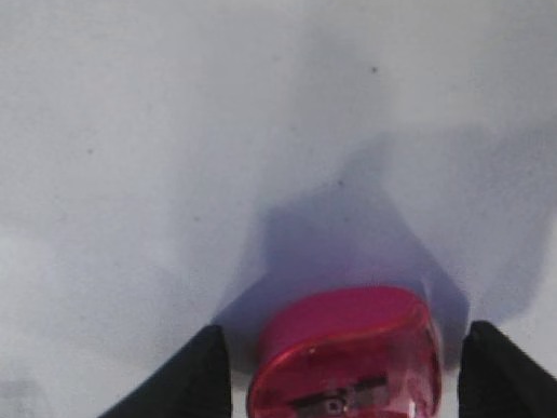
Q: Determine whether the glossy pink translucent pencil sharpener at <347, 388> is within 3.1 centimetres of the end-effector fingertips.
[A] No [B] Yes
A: B
